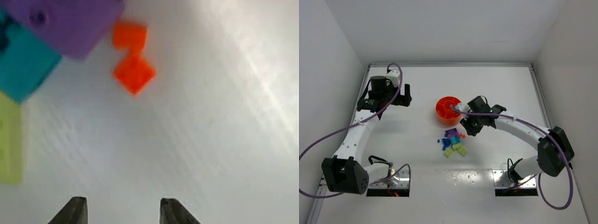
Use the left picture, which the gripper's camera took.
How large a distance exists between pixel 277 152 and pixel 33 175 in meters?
0.133

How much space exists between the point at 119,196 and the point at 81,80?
0.068 metres

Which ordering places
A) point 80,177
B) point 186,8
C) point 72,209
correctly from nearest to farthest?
point 72,209 < point 186,8 < point 80,177

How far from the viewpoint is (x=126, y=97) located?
21.8 cm

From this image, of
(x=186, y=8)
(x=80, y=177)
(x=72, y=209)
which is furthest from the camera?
(x=80, y=177)

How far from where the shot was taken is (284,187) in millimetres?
229

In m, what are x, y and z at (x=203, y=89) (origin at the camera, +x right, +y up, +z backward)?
(0.026, 0.011, -0.215)

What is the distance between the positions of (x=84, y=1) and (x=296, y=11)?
99mm

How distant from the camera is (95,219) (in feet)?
0.787

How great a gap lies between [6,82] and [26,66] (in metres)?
0.012

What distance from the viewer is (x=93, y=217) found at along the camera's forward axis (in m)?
0.239

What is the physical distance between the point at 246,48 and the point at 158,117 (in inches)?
2.15

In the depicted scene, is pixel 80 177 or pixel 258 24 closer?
pixel 258 24

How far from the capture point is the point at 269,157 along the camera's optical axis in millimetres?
225

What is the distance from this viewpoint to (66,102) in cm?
22.0

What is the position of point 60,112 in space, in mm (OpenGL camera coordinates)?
(-47, 0, -222)

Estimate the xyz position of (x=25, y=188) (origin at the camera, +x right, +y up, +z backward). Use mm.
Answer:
(-70, -44, -236)

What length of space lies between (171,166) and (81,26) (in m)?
0.092

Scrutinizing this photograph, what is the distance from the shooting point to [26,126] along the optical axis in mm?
224

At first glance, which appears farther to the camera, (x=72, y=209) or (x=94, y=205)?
(x=94, y=205)

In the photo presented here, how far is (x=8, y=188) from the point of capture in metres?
0.236

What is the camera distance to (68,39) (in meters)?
0.175

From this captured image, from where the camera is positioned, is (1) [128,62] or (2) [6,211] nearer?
(1) [128,62]
